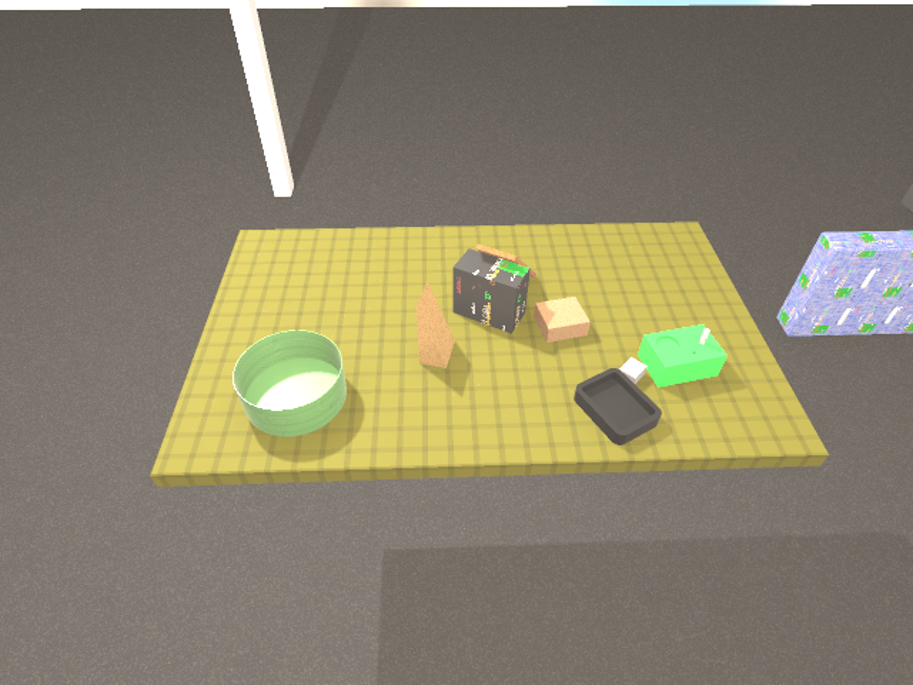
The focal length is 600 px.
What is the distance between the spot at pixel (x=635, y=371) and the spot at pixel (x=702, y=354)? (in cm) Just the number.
9.6
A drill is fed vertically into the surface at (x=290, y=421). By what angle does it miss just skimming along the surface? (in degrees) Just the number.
1
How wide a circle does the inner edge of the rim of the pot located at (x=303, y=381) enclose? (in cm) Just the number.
14.1
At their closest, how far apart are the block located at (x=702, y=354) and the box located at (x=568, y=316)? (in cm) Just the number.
8.1
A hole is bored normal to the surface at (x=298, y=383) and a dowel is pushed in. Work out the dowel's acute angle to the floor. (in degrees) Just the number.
90
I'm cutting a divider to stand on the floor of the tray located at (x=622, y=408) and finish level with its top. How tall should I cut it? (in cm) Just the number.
1.4
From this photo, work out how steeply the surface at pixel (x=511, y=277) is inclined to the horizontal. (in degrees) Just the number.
1
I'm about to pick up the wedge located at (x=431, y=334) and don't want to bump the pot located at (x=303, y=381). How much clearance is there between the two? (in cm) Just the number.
11.0
